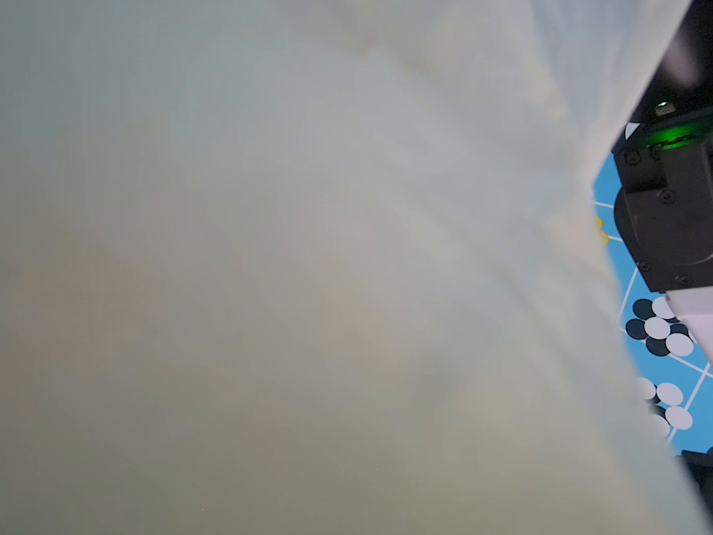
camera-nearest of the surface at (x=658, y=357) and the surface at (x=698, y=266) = surface at (x=698, y=266)
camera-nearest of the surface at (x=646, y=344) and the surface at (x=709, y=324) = surface at (x=709, y=324)
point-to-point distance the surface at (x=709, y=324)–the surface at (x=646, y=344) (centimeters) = 53.9
